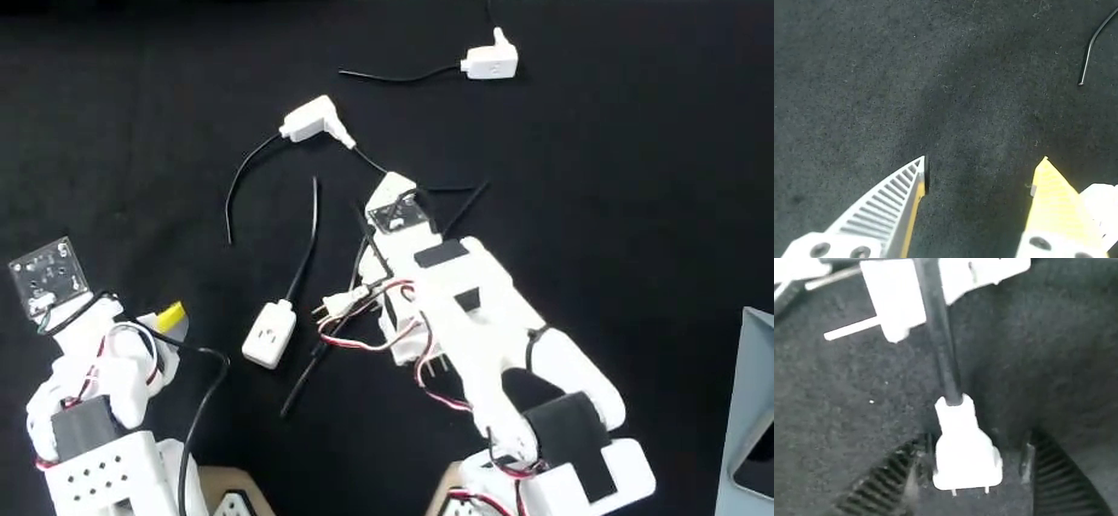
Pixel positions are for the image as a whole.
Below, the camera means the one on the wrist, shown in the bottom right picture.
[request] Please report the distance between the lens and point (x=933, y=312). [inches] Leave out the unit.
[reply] 3.0
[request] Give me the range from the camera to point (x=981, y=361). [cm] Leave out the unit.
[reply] 10.0
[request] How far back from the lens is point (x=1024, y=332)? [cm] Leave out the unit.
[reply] 9.4
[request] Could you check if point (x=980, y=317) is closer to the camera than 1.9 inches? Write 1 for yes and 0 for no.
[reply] 0
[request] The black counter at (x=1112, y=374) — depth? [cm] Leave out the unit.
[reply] 9.9
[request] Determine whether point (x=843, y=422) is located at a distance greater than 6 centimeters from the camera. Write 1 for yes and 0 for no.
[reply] 1
